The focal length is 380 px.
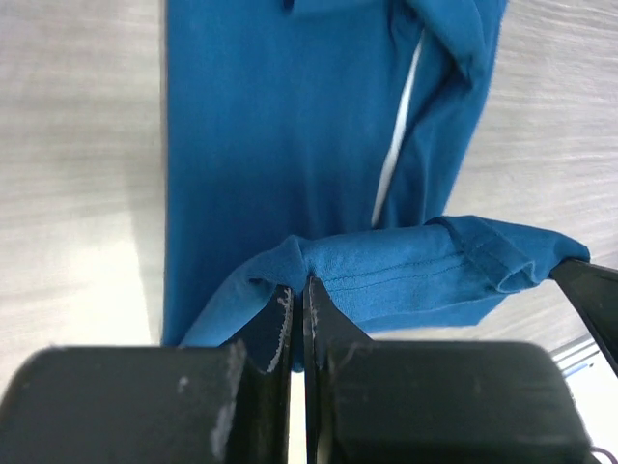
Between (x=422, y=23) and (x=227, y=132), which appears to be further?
(x=422, y=23)

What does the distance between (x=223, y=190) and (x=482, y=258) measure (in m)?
0.14

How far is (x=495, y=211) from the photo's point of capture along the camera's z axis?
34.1 cm

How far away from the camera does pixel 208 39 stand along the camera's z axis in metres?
0.17

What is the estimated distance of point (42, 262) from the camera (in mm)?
176

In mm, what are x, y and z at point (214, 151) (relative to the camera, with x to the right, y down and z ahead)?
(-48, -42, 193)

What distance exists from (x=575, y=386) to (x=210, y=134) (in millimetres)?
787

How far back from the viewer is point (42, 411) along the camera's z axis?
3.0 centimetres

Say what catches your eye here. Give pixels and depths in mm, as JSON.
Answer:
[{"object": "hem", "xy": [406, 275], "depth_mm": 170}]

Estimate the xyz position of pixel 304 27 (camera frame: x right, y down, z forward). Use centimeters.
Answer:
(-0.3, -10.6, 19.3)

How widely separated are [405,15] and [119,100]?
0.16 metres

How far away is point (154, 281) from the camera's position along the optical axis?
0.680ft

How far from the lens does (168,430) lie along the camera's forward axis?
0.096 ft

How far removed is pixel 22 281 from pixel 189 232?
0.259ft

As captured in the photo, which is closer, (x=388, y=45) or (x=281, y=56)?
(x=281, y=56)

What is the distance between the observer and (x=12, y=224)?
16.4 centimetres

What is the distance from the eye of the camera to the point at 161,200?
0.631ft

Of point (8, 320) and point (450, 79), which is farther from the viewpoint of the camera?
point (450, 79)
